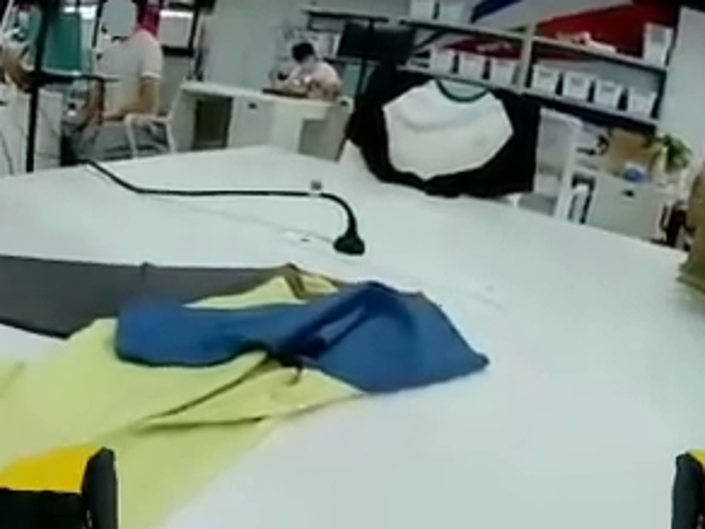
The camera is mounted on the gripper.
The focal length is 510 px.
<question>How far away does pixel (129, 399) sit from the point where this was shot? No need to be exact.</question>
<answer>0.26 metres.</answer>
<question>Report the depth value at pixel (249, 341). No need to be exact.</question>
<answer>0.34 metres.</answer>
<question>I'm trying to tell which is farther from the camera, pixel (488, 503) or pixel (450, 107).</question>
<answer>Pixel (450, 107).</answer>
